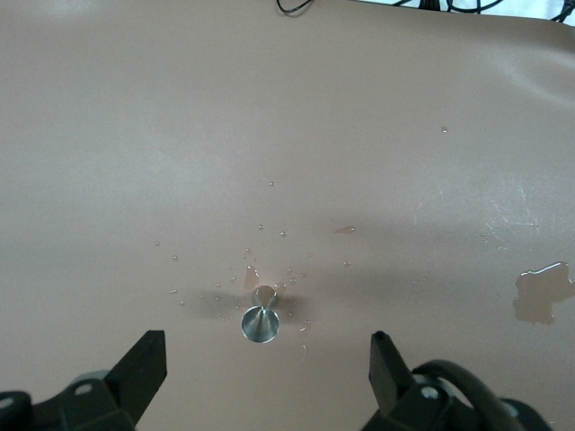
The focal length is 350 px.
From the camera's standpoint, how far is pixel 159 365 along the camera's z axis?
0.14 meters

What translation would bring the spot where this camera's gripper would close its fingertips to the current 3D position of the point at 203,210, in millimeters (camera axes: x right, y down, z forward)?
(-124, -76, 374)

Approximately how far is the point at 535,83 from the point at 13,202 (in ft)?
2.73

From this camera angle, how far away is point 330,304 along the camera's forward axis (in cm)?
55.5

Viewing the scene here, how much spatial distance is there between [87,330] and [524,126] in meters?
0.76

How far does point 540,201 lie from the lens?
0.56 metres

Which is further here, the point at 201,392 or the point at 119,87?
the point at 201,392

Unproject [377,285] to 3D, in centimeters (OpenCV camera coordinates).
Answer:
(14.0, 10.7, 55.6)

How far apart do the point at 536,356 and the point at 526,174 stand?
0.30 m

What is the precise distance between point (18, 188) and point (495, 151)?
74.4cm

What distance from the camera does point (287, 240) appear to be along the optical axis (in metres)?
0.55

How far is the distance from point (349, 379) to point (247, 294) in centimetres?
21.7

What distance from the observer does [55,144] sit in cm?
52.4

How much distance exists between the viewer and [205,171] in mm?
535

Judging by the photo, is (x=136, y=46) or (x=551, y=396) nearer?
(x=136, y=46)

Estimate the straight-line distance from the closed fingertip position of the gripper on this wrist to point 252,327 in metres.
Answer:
0.29

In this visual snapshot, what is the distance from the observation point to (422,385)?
0.11 meters

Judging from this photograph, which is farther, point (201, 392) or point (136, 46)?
point (201, 392)

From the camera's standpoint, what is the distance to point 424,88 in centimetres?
54.0

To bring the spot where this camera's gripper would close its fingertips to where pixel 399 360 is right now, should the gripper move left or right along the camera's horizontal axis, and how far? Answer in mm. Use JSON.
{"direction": "right", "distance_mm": 50}

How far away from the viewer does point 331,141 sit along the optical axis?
0.54 m

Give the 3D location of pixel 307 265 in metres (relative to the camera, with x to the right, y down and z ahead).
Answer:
(0.027, 0.073, 0.550)

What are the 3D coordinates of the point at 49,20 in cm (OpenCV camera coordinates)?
(-35.7, -29.6, 51.3)

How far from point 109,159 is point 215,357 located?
1.151 ft

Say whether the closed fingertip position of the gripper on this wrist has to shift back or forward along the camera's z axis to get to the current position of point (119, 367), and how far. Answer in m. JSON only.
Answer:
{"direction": "back", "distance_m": 0.046}
